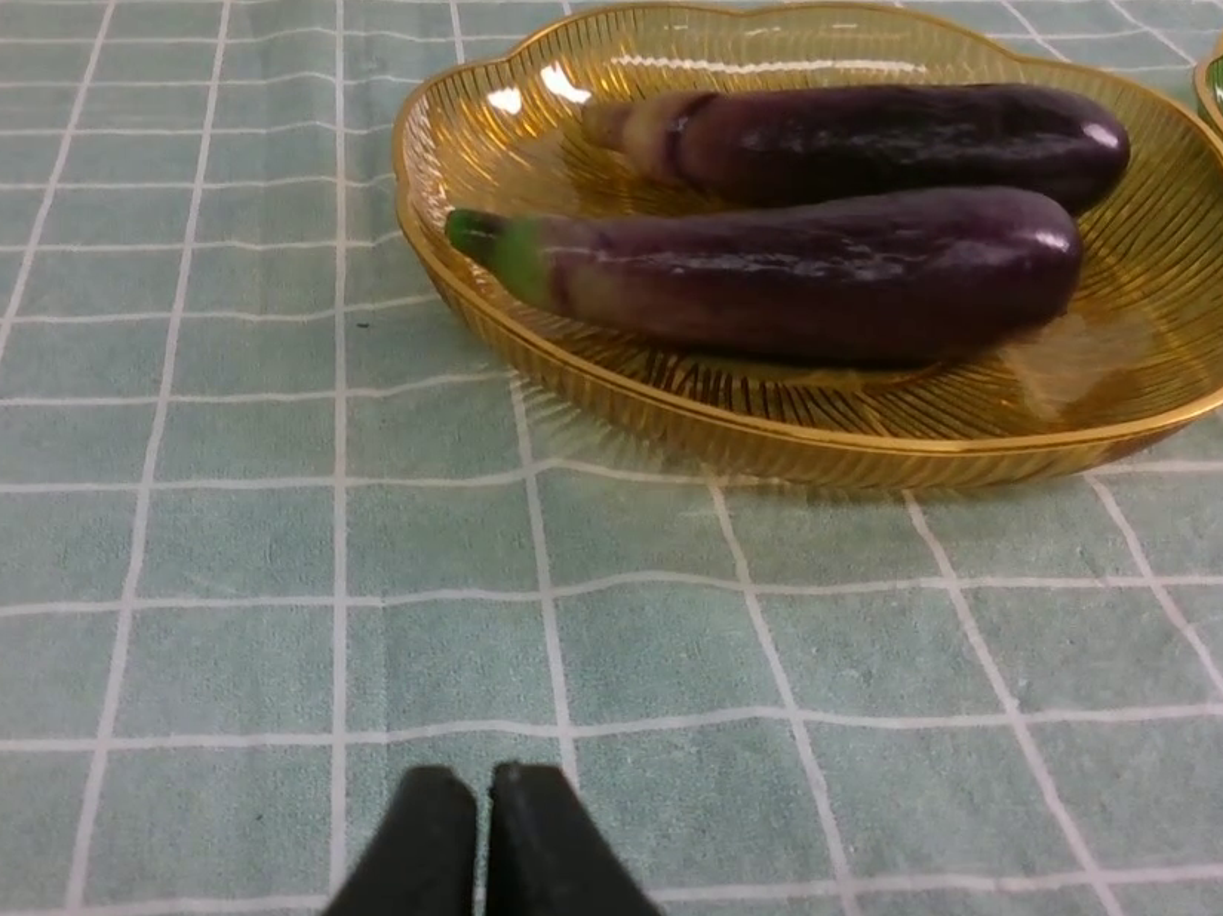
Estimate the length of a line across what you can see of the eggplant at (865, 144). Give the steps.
Physical span ≈ 16.4 cm
Endpoints: (584, 138), (1129, 150)
Span in the image = sqrt((1129 - 584)^2 + (150 - 138)^2) = 545 px
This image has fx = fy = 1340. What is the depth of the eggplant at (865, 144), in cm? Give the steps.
Depth = focal length * physical span / span in the image = 1340 * 16.4 / 545 = 40.3 cm
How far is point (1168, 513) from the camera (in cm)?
32.8
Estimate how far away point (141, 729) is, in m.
0.271
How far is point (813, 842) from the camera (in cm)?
25.4
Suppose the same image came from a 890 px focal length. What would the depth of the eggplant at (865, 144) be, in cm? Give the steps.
Depth = focal length * physical span / span in the image = 890 * 16.4 / 545 = 26.8 cm
